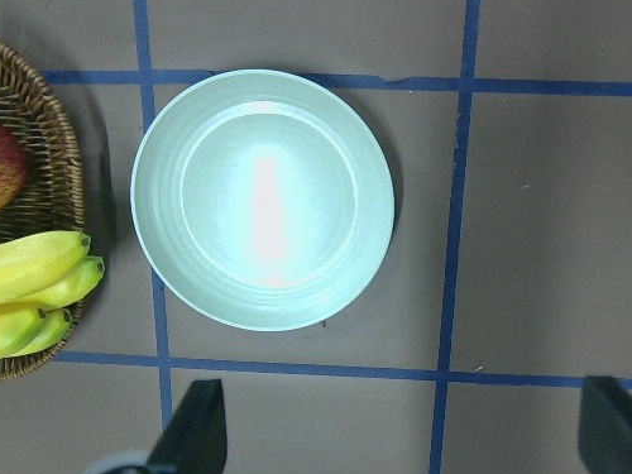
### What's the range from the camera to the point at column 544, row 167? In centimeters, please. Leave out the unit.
43.6

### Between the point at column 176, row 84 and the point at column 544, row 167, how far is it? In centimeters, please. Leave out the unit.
28.4

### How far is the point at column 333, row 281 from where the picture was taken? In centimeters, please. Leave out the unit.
46.4

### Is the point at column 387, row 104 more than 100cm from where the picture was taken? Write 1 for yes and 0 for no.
0

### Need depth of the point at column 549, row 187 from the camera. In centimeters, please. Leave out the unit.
43.9

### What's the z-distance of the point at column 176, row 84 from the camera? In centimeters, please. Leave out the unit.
45.4

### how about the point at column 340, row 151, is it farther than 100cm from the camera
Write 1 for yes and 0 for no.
0

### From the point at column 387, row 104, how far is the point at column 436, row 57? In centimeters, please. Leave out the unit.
4.8

